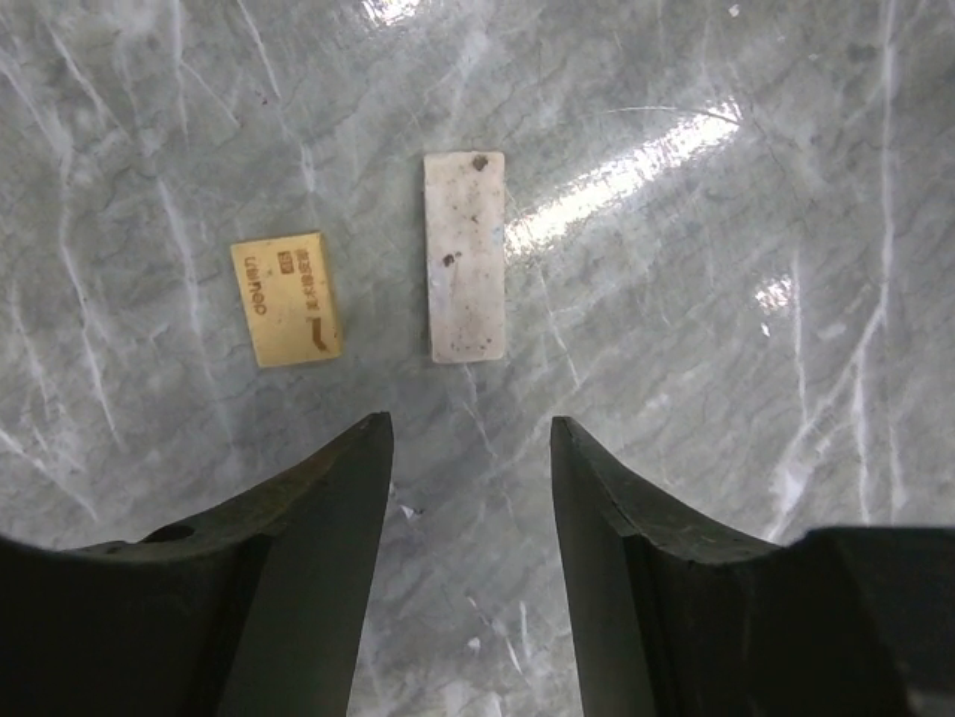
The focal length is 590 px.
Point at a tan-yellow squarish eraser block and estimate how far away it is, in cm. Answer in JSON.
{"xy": [284, 277], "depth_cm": 14.6}
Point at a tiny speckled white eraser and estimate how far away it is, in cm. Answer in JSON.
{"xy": [463, 179], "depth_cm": 14.5}
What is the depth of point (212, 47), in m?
0.140
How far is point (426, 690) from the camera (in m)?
0.206
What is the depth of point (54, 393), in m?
0.159
